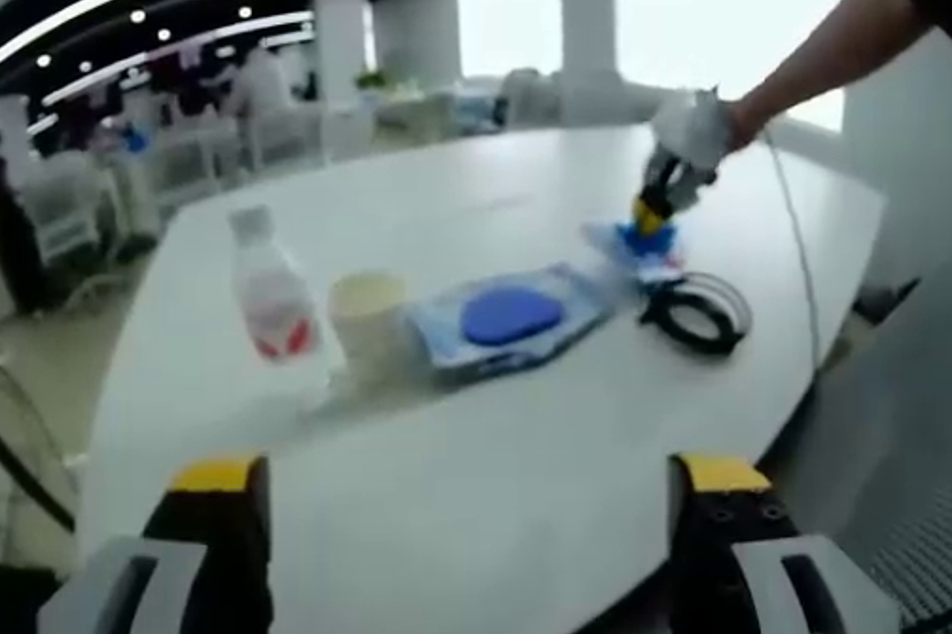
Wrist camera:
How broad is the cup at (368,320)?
About 5.6 cm
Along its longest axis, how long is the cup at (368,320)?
About 9.8 cm
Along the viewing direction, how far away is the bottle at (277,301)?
About 26.1 cm
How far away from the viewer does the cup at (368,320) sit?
About 29.9 cm
